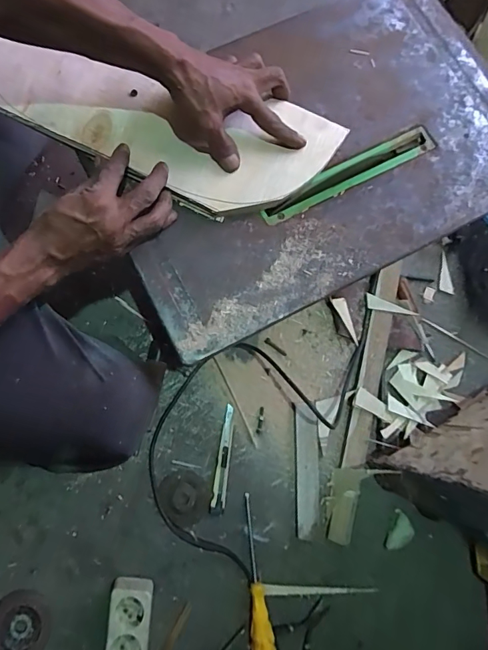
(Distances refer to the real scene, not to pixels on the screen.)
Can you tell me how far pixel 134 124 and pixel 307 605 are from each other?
2.287 ft

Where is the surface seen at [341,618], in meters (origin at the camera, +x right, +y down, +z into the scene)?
(0.127, 0.411, 0.691)

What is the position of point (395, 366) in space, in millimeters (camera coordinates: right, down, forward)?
(235, 58, 752)

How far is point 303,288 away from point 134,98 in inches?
11.28

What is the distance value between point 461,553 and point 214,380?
43.7cm

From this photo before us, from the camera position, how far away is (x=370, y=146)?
20.72 inches

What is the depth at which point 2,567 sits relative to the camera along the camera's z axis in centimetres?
62.3

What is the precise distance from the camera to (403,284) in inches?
30.10

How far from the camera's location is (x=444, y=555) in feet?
2.371

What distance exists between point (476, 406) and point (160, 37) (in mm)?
643

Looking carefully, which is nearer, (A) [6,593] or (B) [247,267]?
(B) [247,267]

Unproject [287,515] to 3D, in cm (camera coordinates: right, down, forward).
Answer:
(5.5, 27.9, 69.6)

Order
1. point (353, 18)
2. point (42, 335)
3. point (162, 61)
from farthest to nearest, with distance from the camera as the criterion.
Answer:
point (353, 18)
point (42, 335)
point (162, 61)

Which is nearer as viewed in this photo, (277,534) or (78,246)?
(78,246)

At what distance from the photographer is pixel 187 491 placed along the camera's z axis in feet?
2.199

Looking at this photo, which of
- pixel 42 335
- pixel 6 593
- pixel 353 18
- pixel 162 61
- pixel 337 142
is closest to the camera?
pixel 162 61

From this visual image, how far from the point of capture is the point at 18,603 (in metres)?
0.626

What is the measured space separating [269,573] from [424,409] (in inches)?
13.33

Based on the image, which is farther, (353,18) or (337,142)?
(353,18)

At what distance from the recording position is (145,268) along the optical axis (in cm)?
45.4

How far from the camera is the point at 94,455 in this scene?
449 mm

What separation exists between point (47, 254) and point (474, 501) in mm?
505

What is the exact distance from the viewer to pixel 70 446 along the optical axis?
0.434 m
